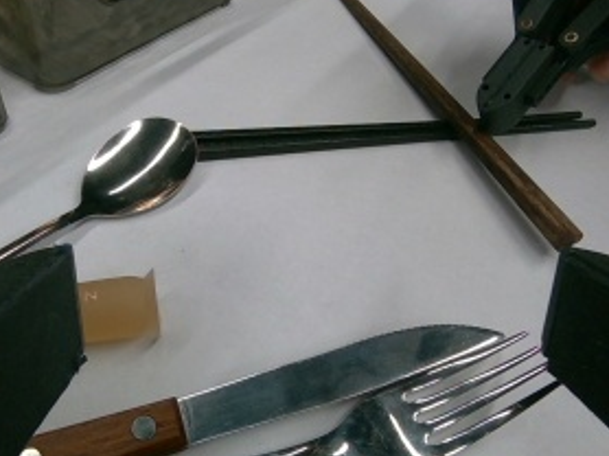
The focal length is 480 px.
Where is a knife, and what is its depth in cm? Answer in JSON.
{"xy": [77, 454], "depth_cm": 11.5}
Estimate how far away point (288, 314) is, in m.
0.158
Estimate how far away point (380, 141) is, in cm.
22.6
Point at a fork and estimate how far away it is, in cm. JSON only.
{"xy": [384, 439], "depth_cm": 13.0}
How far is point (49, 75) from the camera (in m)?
0.212
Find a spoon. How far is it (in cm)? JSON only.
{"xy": [139, 169], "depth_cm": 17.9}
